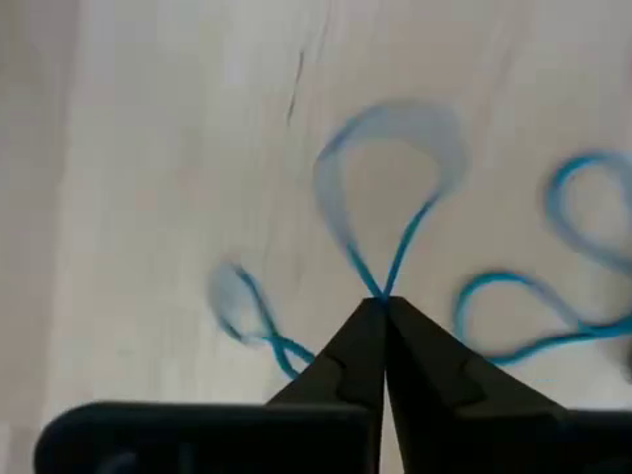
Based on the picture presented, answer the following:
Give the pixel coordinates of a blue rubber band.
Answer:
(390, 171)

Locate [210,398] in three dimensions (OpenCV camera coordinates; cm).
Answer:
(-4.6, 7.0, 18.5)

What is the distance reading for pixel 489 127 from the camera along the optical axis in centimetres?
14.7

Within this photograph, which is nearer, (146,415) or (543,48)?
(146,415)

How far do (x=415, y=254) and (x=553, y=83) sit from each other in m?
0.075

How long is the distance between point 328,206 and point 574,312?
0.348 ft

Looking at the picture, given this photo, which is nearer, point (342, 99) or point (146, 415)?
point (146, 415)

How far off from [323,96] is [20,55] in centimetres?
10.6

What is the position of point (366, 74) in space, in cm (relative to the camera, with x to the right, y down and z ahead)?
(1.7, -5.5, 14.5)

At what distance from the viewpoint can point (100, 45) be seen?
0.483ft

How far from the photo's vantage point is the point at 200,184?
159mm

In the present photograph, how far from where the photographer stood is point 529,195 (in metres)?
0.152

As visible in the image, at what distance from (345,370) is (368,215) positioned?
9.8 centimetres

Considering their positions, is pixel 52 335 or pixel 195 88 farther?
pixel 52 335

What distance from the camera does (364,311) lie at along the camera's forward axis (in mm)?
94

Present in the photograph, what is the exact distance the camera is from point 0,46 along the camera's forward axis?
15.0 centimetres

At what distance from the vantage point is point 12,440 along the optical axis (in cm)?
19.8

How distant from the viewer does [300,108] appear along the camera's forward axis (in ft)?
0.489
